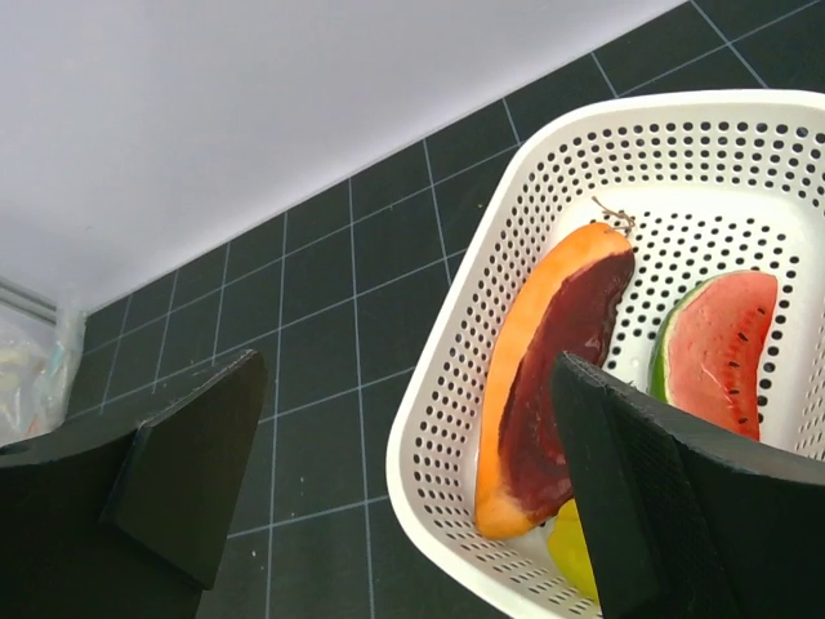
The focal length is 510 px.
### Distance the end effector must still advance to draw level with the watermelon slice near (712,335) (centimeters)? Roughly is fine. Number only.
11

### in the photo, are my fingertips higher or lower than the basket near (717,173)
lower

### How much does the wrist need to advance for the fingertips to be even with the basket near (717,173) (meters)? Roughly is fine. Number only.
0.25

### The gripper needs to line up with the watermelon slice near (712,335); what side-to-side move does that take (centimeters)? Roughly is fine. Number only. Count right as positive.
+19

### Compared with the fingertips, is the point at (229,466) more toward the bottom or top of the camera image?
bottom

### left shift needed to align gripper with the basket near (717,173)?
nope

